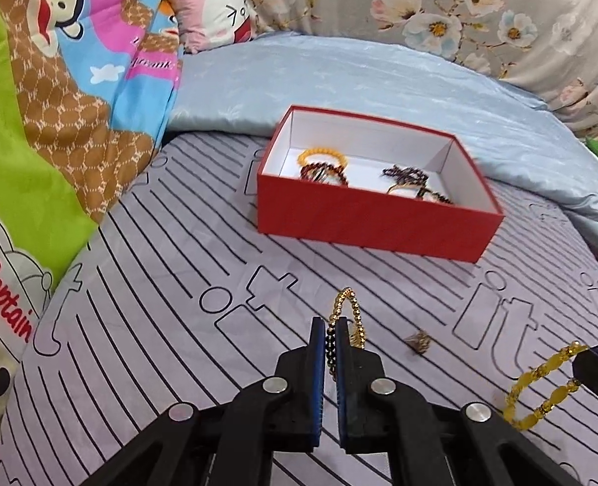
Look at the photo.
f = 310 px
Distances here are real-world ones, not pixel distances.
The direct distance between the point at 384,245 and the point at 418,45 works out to 1.050 meters.
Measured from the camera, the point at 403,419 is 0.062 meters away.
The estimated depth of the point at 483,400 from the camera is 0.178 meters.
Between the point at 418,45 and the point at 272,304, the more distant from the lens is the point at 418,45.
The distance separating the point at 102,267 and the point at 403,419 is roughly 0.269 meters.
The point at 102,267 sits 0.237 meters from the camera.
